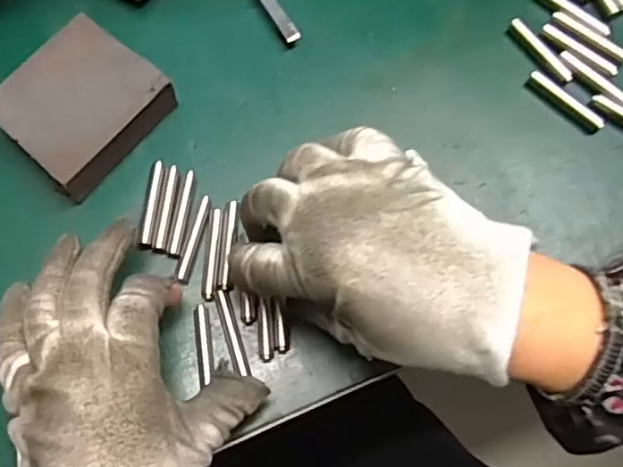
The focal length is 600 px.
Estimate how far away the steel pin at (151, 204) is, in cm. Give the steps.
Edge pixels: (159, 160), (144, 247)
Physical span ~ 4.8 cm
Span in the image = sqrt((159 - 144)**2 + (247 - 160)**2) = 88 px
Depth = focal length * physical span / span in the image = 600 * 4.8 / 88 = 32.7 cm
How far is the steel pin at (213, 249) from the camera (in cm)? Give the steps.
Edge pixels: (217, 207), (207, 301)
Physical span ~ 4.9 cm
Span in the image = sqrt((217 - 207)**2 + (301 - 207)**2) = 95 px
Depth = focal length * physical span / span in the image = 600 * 4.9 / 95 = 30.9 cm
